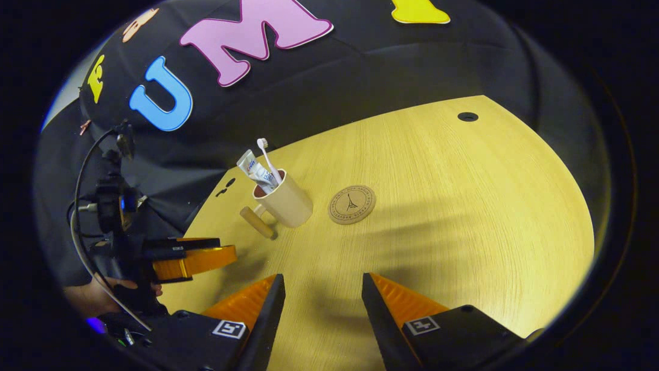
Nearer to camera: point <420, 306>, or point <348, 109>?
Point <420, 306>
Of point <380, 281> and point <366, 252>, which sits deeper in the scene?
Point <366, 252>
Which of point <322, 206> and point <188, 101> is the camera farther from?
Point <188, 101>
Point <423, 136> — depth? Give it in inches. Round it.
16 in
